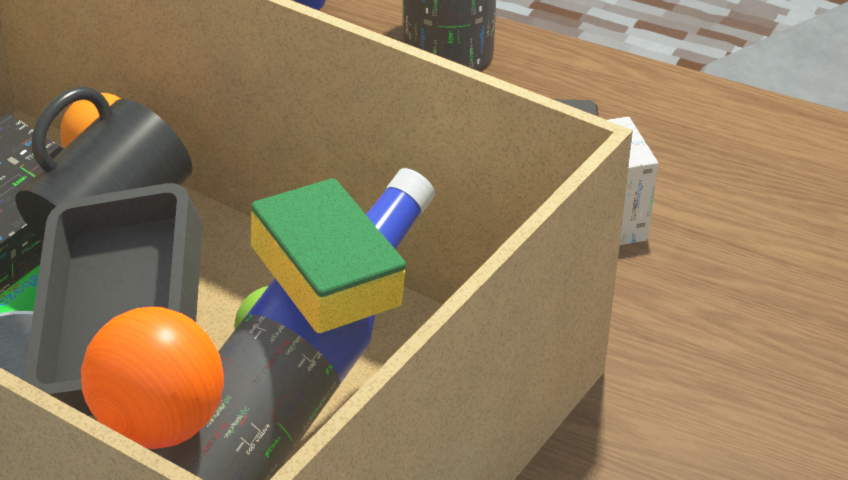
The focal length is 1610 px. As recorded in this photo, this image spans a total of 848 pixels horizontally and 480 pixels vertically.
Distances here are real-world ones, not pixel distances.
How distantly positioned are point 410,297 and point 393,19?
407 millimetres

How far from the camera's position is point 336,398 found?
1.16 m

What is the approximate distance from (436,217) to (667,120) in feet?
1.10

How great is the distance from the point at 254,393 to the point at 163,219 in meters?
0.17

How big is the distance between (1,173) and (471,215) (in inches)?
14.82

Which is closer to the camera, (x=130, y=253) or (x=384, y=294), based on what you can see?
(x=384, y=294)

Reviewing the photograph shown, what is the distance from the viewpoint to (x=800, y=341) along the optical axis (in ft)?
3.99

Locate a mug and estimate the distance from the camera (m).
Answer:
[100, 156], 1.147 m

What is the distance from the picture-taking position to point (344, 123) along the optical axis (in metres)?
1.19

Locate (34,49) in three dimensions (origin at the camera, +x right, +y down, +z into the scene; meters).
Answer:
(-0.331, -0.162, 1.363)

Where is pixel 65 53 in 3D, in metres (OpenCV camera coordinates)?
(-0.299, -0.156, 1.341)

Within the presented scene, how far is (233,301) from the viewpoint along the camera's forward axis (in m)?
1.24

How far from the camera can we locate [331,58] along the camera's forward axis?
116.0cm

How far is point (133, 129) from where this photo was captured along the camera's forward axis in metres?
1.16

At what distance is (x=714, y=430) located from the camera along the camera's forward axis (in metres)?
1.14

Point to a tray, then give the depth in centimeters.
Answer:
(108, 275), 108.0 centimeters

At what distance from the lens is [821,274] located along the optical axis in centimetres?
127.5

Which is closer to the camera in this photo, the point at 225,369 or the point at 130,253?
the point at 225,369

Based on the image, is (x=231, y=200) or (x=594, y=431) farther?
(x=231, y=200)
